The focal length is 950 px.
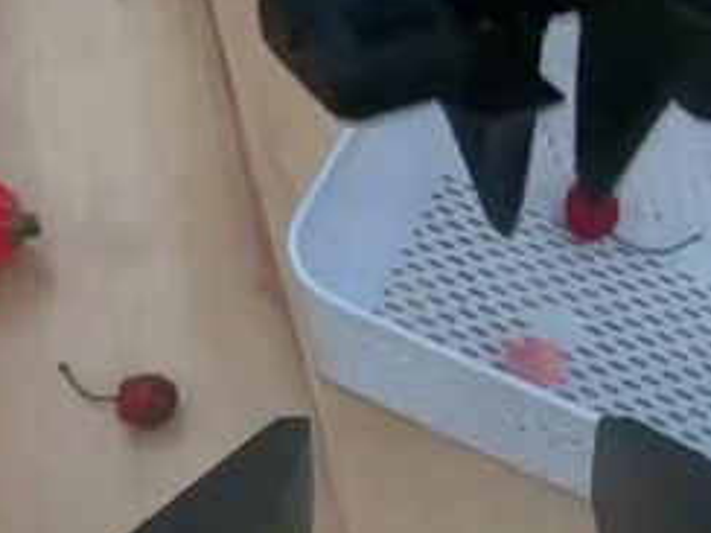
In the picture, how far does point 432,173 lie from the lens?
421mm

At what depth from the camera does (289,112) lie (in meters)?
0.446

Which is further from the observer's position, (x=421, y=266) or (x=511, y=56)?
(x=421, y=266)

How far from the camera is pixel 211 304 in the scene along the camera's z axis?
39.2 cm

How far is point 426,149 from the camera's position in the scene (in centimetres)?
41.7

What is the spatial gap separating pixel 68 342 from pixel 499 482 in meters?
0.179

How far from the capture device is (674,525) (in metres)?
0.083

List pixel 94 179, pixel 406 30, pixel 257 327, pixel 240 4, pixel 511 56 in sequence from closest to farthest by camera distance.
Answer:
pixel 406 30, pixel 511 56, pixel 257 327, pixel 94 179, pixel 240 4

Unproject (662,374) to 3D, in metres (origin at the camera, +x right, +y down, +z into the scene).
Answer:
(0.125, 0.044, 0.381)

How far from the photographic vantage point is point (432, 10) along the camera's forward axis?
0.226 metres

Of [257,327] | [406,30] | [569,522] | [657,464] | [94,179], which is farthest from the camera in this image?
[94,179]

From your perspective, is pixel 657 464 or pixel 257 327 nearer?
pixel 657 464

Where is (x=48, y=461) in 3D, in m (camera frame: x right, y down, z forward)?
(-0.115, 0.073, 0.354)

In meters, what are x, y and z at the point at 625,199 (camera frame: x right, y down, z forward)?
(0.117, -0.029, 0.409)

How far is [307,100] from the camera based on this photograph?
1.479 feet

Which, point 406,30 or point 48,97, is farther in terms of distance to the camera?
point 48,97

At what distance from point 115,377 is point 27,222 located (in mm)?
72

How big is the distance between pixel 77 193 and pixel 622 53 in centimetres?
24.4

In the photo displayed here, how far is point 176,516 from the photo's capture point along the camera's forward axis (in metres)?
0.078

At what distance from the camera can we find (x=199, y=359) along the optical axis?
0.379 m

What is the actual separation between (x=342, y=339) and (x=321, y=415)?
0.179 ft

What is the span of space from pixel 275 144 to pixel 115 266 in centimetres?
9.3

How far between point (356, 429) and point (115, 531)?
97 mm
